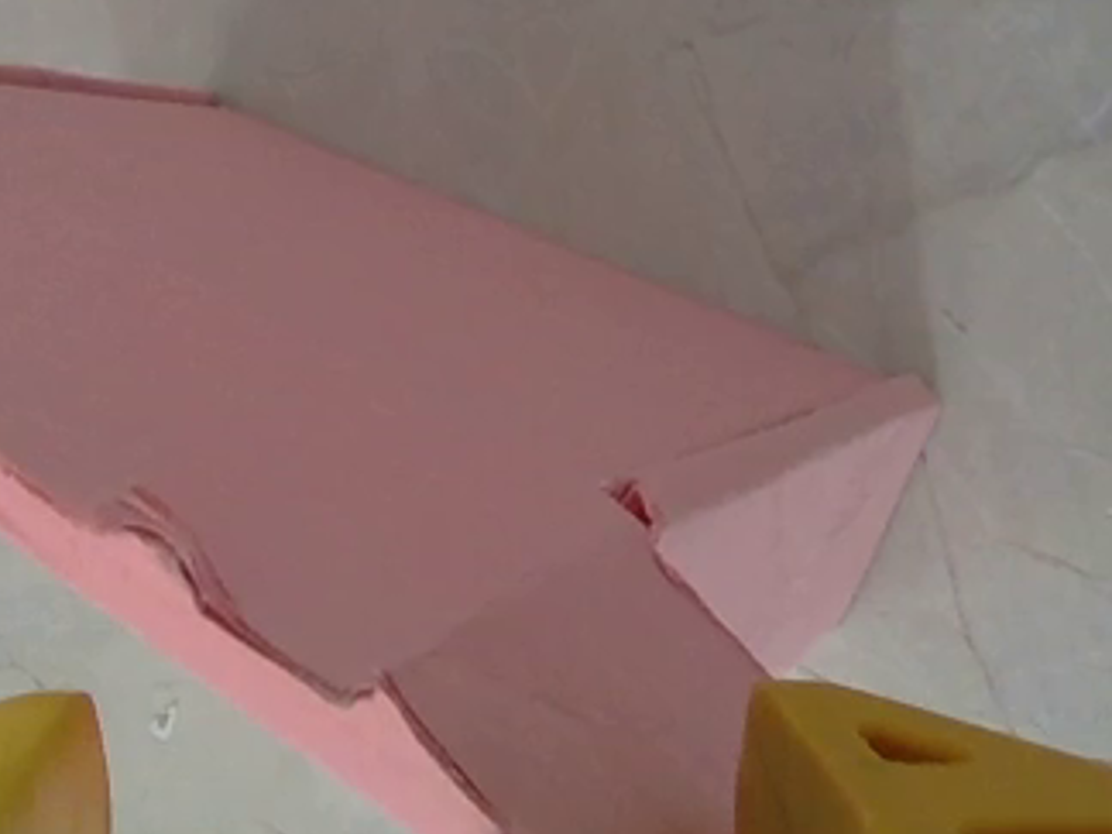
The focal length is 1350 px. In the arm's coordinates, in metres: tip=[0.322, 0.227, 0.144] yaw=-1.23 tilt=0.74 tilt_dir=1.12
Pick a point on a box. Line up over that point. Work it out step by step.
Box: at (207, 355)
Going straight down, the gripper lands at: (777, 572)
Gap right in the picture ≈ -0.037 m
Gap up in the picture ≈ 0.028 m
Picture right, in the arm's axes = (cos(yaw), sin(yaw)) = (cos(-1.23), sin(-1.23)) = (0.334, -0.942)
Picture up, in the arm's axes = (-sin(yaw), cos(yaw)) = (0.942, 0.334)
Move = gap right × picture right + gap up × picture up = -0.037 × (0.334, -0.942) + 0.028 × (0.942, 0.334) = (0.014, 0.044) m
Target = tip + move = (0.322, 0.227) + (0.014, 0.044) = (0.336, 0.271) m
Distance to move = √(0.014² + 0.044²) = 0.046 m
Already lined up (within 0.02 m)? 0.046 ≥ 0.02, so no
